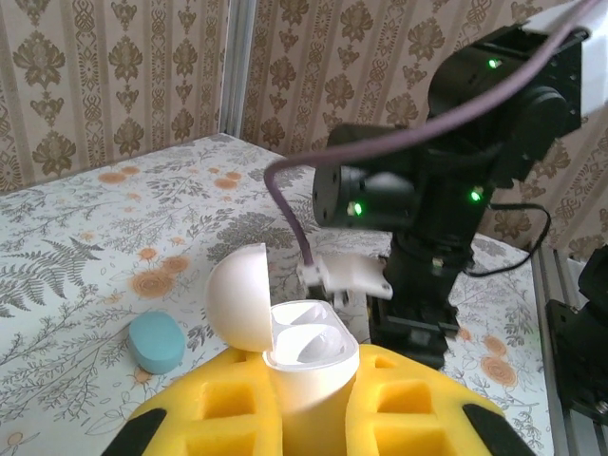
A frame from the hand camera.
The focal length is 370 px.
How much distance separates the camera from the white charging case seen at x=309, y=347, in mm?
83
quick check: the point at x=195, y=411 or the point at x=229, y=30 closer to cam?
point at x=195, y=411
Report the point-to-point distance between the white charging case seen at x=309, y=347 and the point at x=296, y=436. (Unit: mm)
18
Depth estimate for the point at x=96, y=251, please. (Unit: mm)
440
